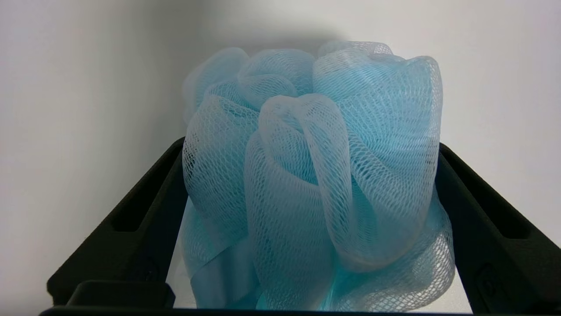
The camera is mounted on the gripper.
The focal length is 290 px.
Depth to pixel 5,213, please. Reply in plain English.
The camera is separated from pixel 5,213 by 180 mm.
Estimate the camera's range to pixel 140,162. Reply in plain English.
In this image, the depth of pixel 140,162 is roughly 190 mm.
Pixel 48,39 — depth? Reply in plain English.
The z-distance from the camera to pixel 48,39 is 181 mm.
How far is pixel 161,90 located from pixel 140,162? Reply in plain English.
distance from pixel 161,90 to pixel 140,162 is roughly 51 mm
